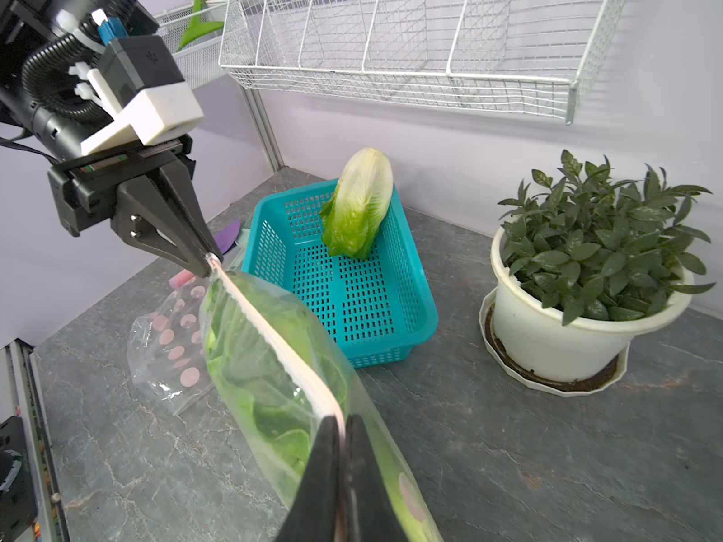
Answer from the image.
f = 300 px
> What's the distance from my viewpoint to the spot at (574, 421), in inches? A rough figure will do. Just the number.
15
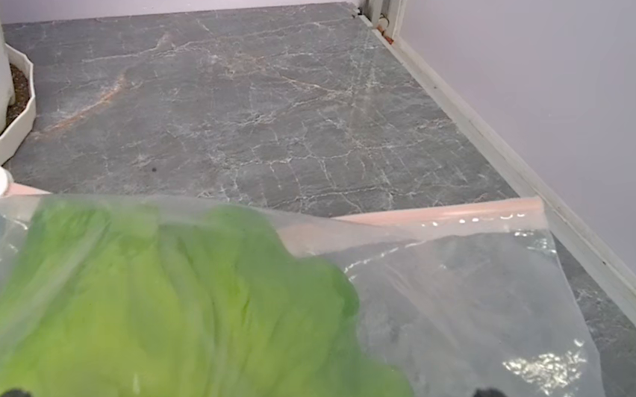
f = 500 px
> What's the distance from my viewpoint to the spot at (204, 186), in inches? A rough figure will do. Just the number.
11
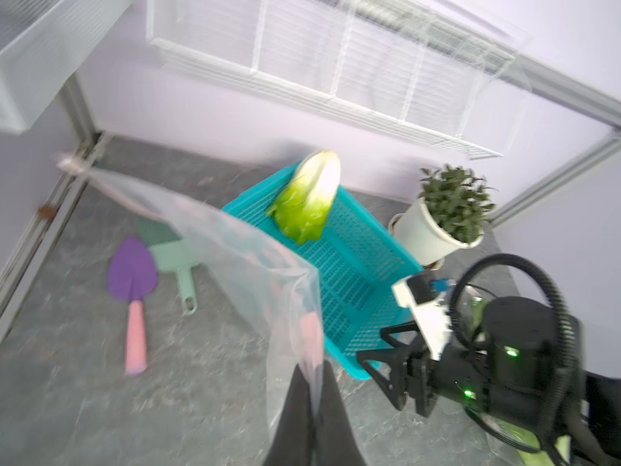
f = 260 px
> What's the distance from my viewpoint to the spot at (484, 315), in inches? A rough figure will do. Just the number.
9
